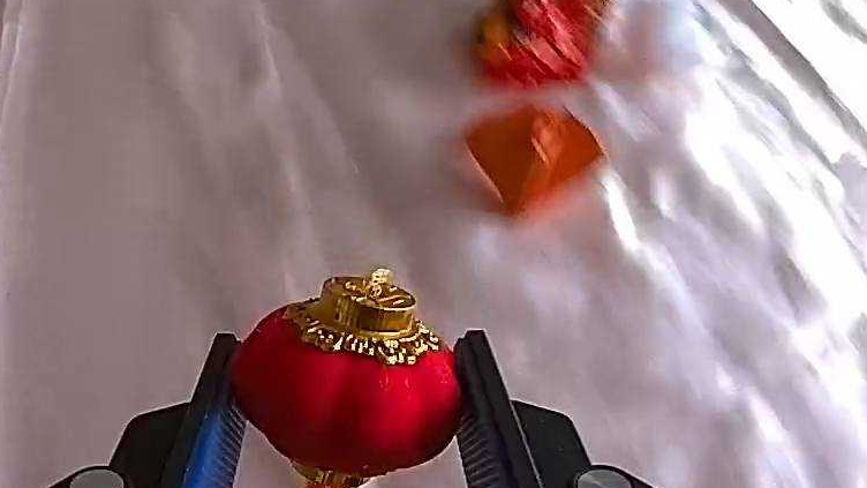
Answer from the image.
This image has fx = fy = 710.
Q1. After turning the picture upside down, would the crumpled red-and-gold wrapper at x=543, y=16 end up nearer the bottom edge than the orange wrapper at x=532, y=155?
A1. yes

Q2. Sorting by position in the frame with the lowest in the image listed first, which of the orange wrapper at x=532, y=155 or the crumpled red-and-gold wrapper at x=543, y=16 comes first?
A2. the orange wrapper

